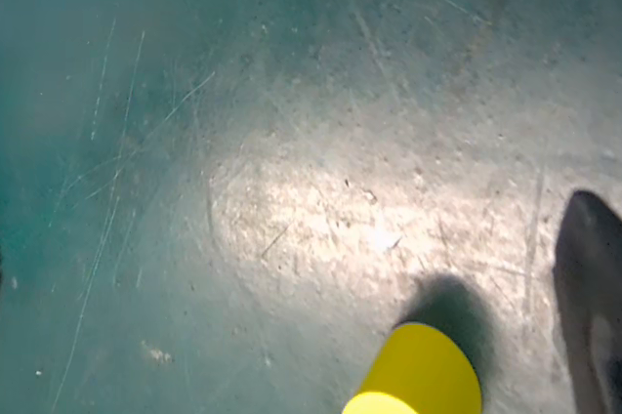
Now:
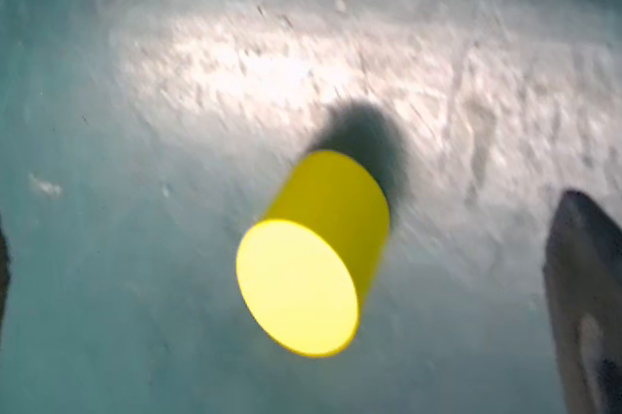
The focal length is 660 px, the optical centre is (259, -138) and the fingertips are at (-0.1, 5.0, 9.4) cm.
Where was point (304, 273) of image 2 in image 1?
out of view
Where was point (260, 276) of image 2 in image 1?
out of view
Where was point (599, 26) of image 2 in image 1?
out of view
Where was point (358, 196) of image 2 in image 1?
[449, 370]
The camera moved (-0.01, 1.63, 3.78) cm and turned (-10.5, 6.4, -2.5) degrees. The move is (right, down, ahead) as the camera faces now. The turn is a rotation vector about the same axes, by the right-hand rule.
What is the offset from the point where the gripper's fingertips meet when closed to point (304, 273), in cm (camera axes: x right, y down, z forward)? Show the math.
In image 1: out of view, so can't triangulate
Estimated depth ≈ 15.0 cm
Right of the camera ≈ 1.0 cm
Down from the camera ≈ 8.8 cm
Offset = (right, down, depth) - fingertips = (1.0, 8.8, 15.0) - (-0.1, 5.0, 9.4) = (1.1, 3.8, 5.6) cm
Between the fingers? no
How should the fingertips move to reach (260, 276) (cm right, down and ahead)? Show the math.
In image 1: out of view, so can't triangulate
Estimated depth ≈ 15.5 cm
Right of the camera ≈ 0.0 cm
Down from the camera ≈ 9.1 cm
Offset = (right, down, depth) - fingertips = (0.0, 9.1, 15.5) - (-0.1, 5.0, 9.4) = (0.1, 4.1, 6.1) cm
Between the fingers? no
